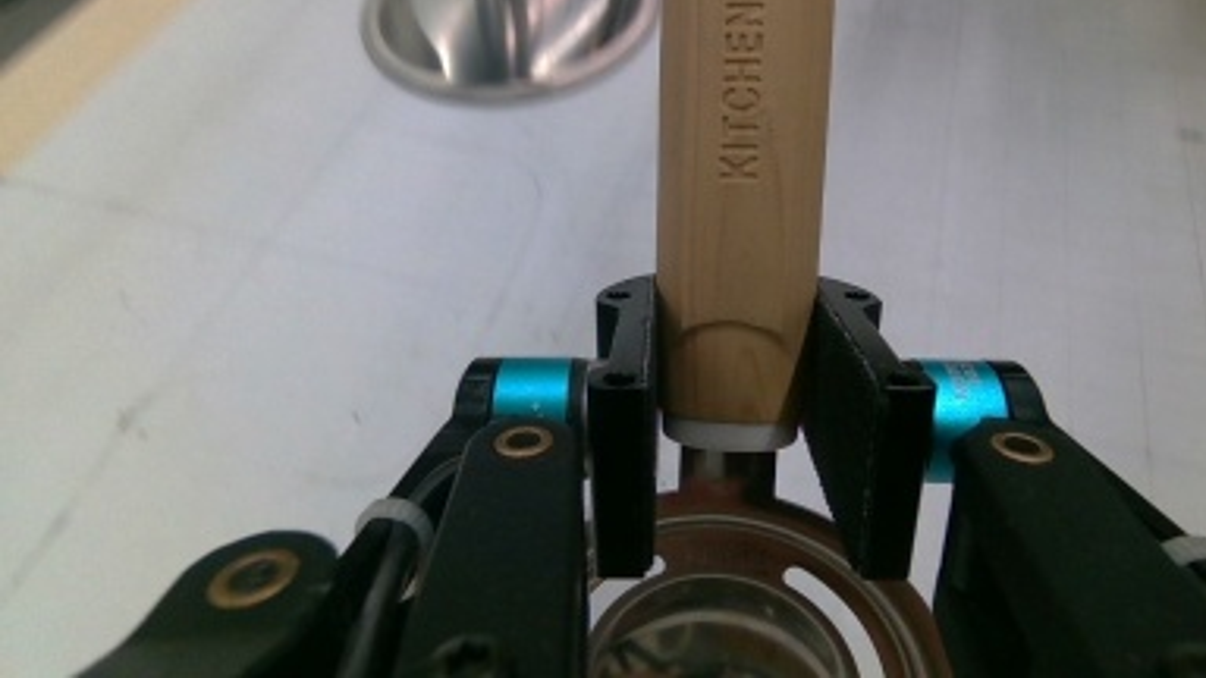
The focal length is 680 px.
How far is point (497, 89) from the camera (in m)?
0.305
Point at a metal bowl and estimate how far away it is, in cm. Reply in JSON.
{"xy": [510, 10], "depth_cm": 32.9}
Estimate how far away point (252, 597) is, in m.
0.052
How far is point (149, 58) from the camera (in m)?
0.325
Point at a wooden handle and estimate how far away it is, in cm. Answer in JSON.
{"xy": [745, 10], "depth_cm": 8.3}
